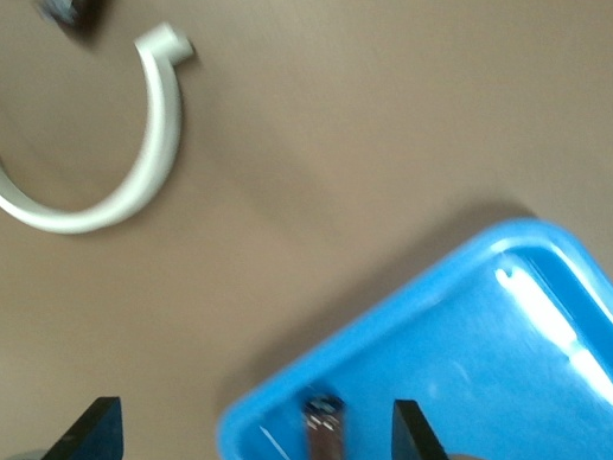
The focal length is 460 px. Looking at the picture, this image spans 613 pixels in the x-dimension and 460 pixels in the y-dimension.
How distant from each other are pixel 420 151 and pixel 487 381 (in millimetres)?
155

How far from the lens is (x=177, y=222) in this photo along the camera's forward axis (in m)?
0.320

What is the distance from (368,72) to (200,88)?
4.29 inches

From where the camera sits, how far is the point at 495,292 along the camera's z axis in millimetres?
290

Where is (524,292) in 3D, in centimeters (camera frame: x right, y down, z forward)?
(13.4, 3.9, 28.7)

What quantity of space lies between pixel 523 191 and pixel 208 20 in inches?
8.86

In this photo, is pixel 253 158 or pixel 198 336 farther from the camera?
pixel 198 336

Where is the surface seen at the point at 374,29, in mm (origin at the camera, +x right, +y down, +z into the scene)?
(41, -121, 284)

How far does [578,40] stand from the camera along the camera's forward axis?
26.9 cm

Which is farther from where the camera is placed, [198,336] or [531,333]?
[198,336]

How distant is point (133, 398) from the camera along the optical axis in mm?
346

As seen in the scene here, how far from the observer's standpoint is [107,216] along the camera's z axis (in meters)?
0.302

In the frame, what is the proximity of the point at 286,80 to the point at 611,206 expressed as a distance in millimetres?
210

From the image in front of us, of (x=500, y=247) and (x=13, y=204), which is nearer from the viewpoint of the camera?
(x=500, y=247)

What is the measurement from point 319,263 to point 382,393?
98 millimetres

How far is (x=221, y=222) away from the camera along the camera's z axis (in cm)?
31.5

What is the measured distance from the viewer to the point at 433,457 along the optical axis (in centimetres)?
11.5

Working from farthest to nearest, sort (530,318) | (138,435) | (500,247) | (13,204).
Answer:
(138,435), (13,204), (530,318), (500,247)

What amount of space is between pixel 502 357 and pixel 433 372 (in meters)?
0.044

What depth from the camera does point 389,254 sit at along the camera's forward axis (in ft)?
0.987

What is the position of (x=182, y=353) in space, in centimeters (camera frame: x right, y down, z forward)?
(-9.3, 9.2, 33.4)

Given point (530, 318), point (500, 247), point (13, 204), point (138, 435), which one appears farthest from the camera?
point (138, 435)

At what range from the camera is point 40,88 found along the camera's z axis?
1.061 ft
